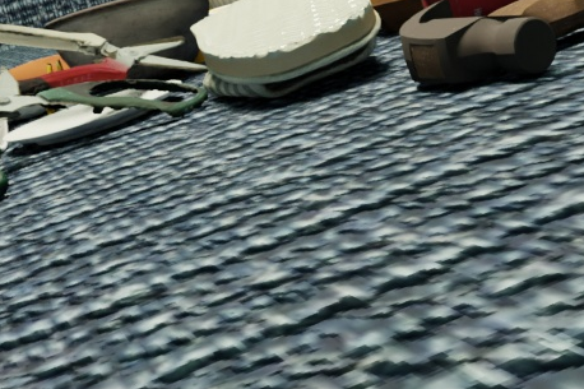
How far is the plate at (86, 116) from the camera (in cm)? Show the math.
Endpoints: (4, 144), (171, 93)
Actual size ≈ 12.7 cm
Size in pixels = √((171 - 4)² + (144 - 93)²) = 175 px
Focal length ≈ 1170 px
Depth = focal length × actual size / size in pixels = 1170 × 12.7 / 175 = 84.9 cm
